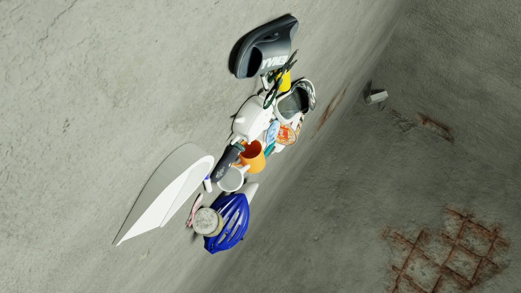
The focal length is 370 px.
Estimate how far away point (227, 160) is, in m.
1.08
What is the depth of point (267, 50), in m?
0.82
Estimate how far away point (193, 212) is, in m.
1.14
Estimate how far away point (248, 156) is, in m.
1.17
